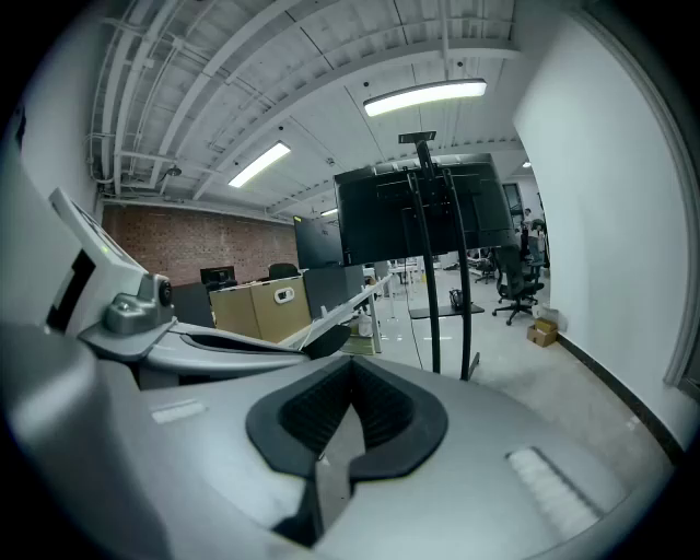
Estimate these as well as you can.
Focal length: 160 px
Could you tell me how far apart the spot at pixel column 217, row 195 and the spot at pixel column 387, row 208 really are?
about 134.3 inches
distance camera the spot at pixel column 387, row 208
about 38.4 inches
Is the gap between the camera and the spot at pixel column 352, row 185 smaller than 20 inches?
nope
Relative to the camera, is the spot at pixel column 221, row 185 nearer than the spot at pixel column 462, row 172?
nope
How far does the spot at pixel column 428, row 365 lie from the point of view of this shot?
about 50.6 inches
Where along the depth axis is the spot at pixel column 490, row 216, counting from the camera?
about 32.6 inches
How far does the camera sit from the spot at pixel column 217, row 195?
about 96.6 inches
